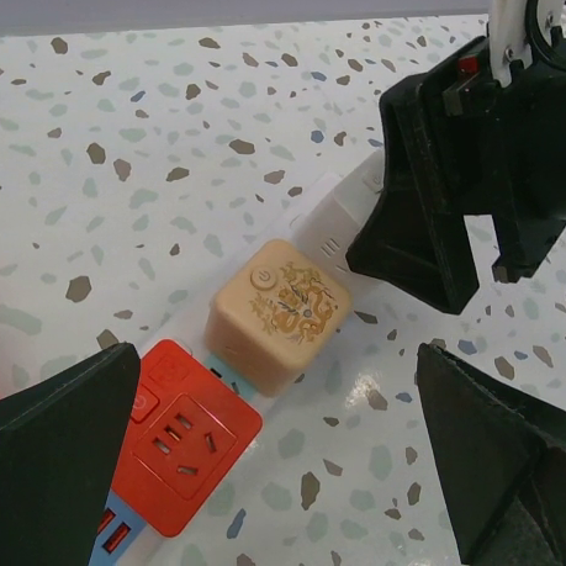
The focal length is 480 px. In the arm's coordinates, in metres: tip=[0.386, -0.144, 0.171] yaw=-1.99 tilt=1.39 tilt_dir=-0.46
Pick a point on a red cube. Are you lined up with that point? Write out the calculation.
Red cube: pixel (178, 433)
Spot straight below the gripper: (244, 412)
Offset right in the picture ~ -0.026 m
Offset up in the picture ~ -0.010 m
Picture right, in the arm's axes = (cos(yaw), sin(yaw)) = (cos(-1.99), sin(-1.99)) = (-0.407, -0.913)
Picture up, in the arm's axes = (-sin(yaw), cos(yaw)) = (0.913, -0.407)
Move = offset right * picture right + offset up * picture up = -0.026 * (-0.407, -0.913) + (-0.010) * (0.913, -0.407) = (0.001, 0.028) m
Target = tip + move = (0.386, -0.144) + (0.001, 0.028) = (0.387, -0.116) m
Distance to move = sqrt(0.001**2 + 0.028**2) = 0.028 m
Lined up (within 0.02 m)? 0.028 >= 0.02, so no
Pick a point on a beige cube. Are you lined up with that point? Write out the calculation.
Beige cube: pixel (279, 313)
Spot straight below the gripper: (244, 412)
Offset right in the picture ~ 0.014 m
Offset up in the picture ~ 0.049 m
Picture right, in the arm's axes = (cos(yaw), sin(yaw)) = (cos(-1.99), sin(-1.99)) = (-0.407, -0.913)
Picture up, in the arm's axes = (-sin(yaw), cos(yaw)) = (0.913, -0.407)
Move = offset right * picture right + offset up * picture up = 0.014 * (-0.407, -0.913) + 0.049 * (0.913, -0.407) = (0.039, -0.033) m
Target = tip + move = (0.386, -0.144) + (0.039, -0.033) = (0.425, -0.177) m
Distance to move = sqrt(0.039**2 + (-0.033)**2) = 0.051 m
Lined up (within 0.02 m)? 0.051 >= 0.02, so no
